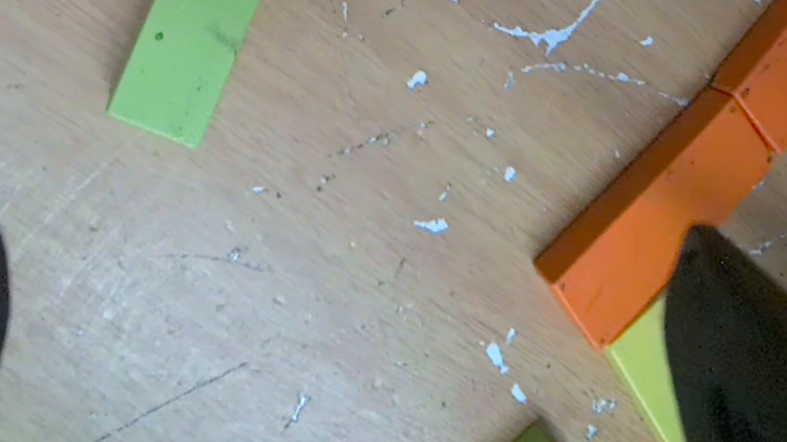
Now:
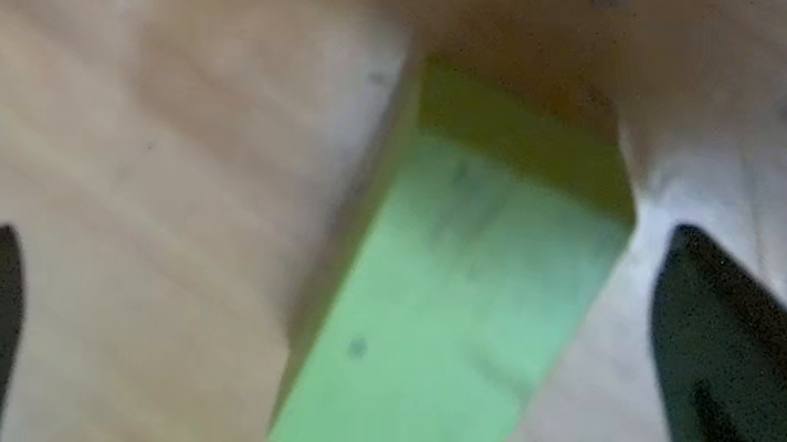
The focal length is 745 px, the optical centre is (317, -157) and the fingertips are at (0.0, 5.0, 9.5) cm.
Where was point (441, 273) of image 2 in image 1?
out of view
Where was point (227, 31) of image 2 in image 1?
out of view
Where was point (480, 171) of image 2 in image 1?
out of view
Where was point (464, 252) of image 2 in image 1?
out of view
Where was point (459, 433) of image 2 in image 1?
[205, 77]
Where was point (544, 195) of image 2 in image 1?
out of view
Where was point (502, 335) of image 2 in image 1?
[224, 15]
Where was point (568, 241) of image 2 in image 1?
out of view
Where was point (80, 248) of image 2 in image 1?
out of view
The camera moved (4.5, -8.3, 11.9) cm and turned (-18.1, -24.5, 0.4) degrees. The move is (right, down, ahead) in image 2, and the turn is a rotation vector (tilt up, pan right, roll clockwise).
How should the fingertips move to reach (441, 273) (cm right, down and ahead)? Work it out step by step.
Match in image 1: out of view, so can't triangulate
Depth by eye ~ 9.7 cm
Right of the camera ~ 1.6 cm
Down from the camera ~ 5.3 cm
From the fingertips = (right, down, depth) - fingertips = (1.6, 5.3, 9.7) - (0.0, 5.0, 9.5) = (1.6, 0.3, 0.2) cm
Between the fingers? yes
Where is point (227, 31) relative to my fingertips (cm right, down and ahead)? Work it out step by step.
Match in image 1: out of view, so can't triangulate
Depth by eye ~ 11.0 cm
Right of the camera ~ -1.3 cm
Down from the camera ~ 2.6 cm
From the fingertips = (right, down, depth) - fingertips = (-1.3, 2.6, 11.0) - (0.0, 5.0, 9.5) = (-1.3, -2.4, 1.5) cm
Between the fingers? no
